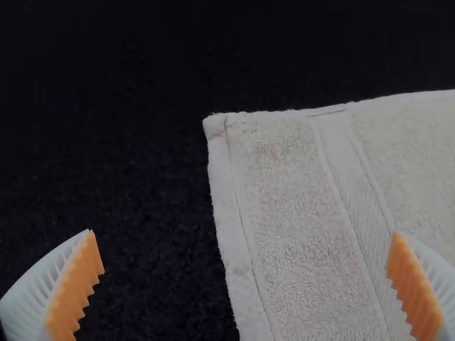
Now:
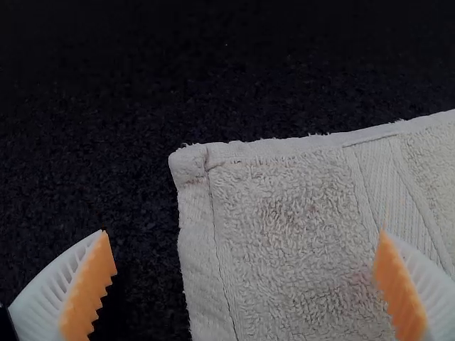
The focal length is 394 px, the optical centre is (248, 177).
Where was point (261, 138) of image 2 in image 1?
[258, 110]
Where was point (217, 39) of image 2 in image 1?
[231, 50]
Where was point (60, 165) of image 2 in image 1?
[131, 125]
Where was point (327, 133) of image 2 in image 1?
[299, 109]
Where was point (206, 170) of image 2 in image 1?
[225, 127]
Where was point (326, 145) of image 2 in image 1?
[297, 115]
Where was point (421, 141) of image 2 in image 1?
[362, 114]
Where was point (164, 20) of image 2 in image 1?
[195, 36]
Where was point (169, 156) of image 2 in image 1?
[203, 120]
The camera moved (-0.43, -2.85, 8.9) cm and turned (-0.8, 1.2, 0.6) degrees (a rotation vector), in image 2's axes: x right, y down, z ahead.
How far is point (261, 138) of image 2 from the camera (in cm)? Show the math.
Same point in image 1: (258, 110)
Lens distortion: small
With the camera's turn undone = (258, 110) rotated by (0.8, -1.2, -0.6) degrees = (249, 104)
Disparity in y = 104 − 138 = -34 px
Pixels from centre = 104 − 177 = -73 px
Depth = (focal length × move down − pixels from centre × move ahead) / disparity = (394 × (-2.85) − (-73) × 8.9) / (-34) = (-1122.9 − (-649.7)) / (-34) = -473.2 / (-34) = 13.9 cm
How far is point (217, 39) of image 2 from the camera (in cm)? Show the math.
Same point in image 1: (231, 50)
Lens distortion: too large to triangulate
Estimated depth ≈ 16.7 cm
